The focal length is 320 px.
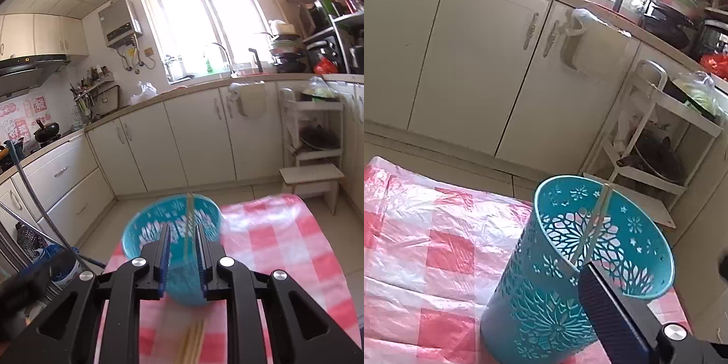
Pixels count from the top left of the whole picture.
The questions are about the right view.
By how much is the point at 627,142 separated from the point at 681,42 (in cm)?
75.8

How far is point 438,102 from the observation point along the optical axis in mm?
1147

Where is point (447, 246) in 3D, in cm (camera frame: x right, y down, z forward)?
(-11.4, 7.8, 35.9)

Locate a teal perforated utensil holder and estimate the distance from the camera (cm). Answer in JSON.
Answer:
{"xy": [538, 307], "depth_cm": 22.0}

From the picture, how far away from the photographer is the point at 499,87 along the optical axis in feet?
3.77

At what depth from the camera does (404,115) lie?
115.2 centimetres

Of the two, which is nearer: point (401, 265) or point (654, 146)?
point (401, 265)

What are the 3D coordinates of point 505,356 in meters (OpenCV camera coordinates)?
(-0.029, 0.162, 0.266)

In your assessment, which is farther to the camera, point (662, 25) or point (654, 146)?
point (662, 25)

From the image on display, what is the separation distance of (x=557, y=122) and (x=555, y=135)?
0.06m

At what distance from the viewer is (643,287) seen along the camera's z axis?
0.26 metres

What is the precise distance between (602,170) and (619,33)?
531 mm

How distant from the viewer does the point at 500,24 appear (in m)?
1.02

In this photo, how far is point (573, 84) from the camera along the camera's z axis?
1180 mm

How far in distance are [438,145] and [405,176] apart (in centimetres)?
87.2

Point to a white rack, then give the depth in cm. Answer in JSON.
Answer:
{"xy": [657, 146], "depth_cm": 124.0}

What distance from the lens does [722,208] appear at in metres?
1.04

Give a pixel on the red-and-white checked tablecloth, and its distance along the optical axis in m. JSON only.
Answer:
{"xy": [404, 254], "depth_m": 0.317}

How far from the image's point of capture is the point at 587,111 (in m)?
1.25

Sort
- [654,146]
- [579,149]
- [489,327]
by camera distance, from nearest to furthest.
[489,327], [654,146], [579,149]
